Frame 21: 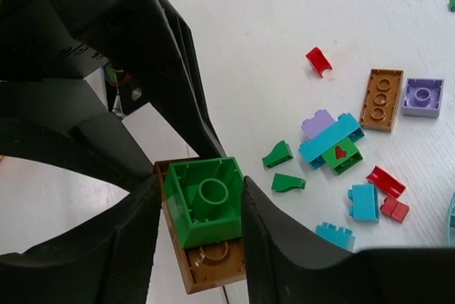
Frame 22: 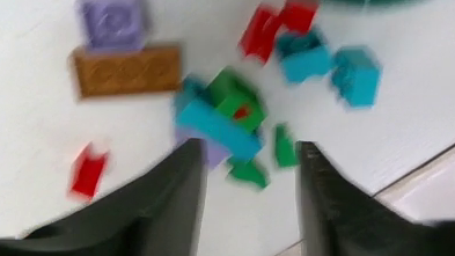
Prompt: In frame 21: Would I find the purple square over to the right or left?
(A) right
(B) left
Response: A

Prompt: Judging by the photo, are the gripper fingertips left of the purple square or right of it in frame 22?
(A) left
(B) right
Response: B

